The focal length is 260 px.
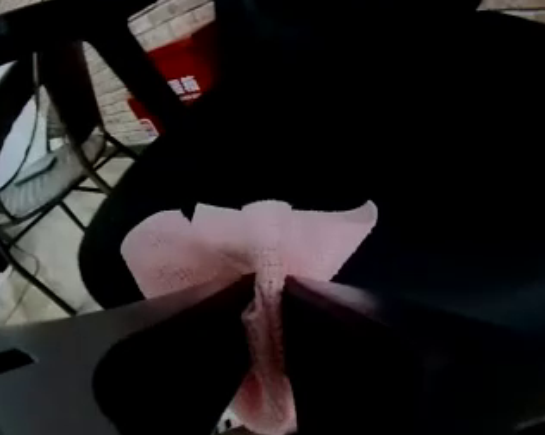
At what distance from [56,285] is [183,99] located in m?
0.942

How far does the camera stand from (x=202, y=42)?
1.664ft

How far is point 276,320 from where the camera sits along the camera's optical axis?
11.2cm

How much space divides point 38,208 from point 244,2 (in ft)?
2.116

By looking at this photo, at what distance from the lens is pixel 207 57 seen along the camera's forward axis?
534mm

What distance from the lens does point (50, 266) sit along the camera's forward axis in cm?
100.9

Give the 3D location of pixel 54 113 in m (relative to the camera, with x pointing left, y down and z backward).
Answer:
(0.477, -0.196, -0.432)

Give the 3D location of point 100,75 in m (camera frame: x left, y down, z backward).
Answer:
(0.852, -0.647, -0.996)

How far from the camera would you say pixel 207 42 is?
1.697 ft

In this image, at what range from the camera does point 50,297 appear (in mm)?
700

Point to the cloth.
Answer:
(254, 252)

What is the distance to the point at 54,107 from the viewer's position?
423 mm

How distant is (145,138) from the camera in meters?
1.245
